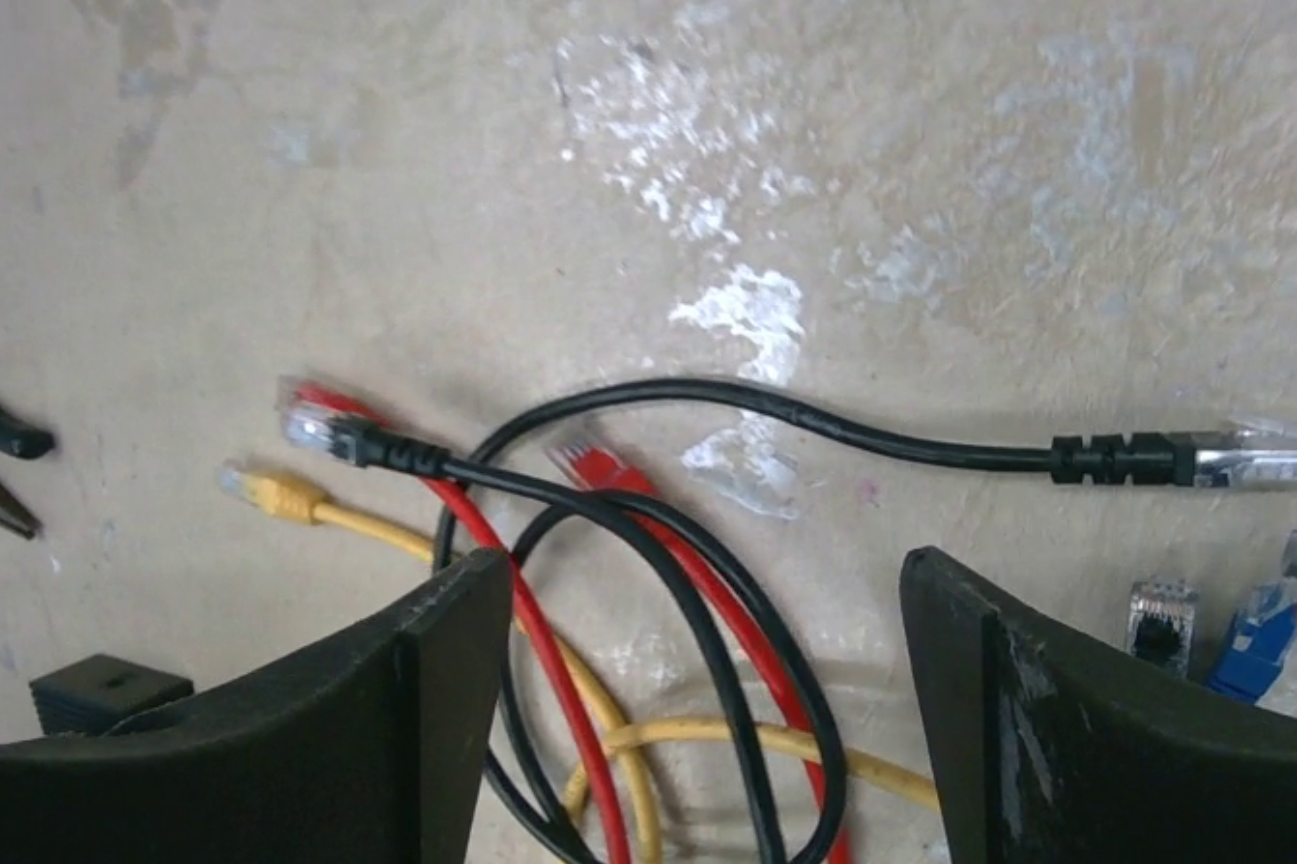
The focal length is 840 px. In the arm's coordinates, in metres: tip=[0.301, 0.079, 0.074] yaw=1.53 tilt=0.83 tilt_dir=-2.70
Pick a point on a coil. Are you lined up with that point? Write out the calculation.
Coil: pixel (716, 656)
Spot straight below the gripper: (820, 562)
Offset right in the image: about -0.021 m
Offset up in the image: about -0.023 m
Image right, in the arm's axes = (cos(yaw), sin(yaw)) = (cos(1.53), sin(1.53)) = (0.041, 0.999)
Image up, in the arm's axes = (-sin(yaw), cos(yaw)) = (-0.999, 0.041)
Move = offset right * image right + offset up * image up = -0.021 * (0.041, 0.999) + (-0.023) * (-0.999, 0.041) = (0.022, -0.022) m
Goal = tip + move = (0.301, 0.079) + (0.022, -0.022) = (0.323, 0.057) m
Distance to move = sqrt(0.022^2 + (-0.022)^2) = 0.031 m
Lined up (within 0.02 m)? 0.031 >= 0.02, so no
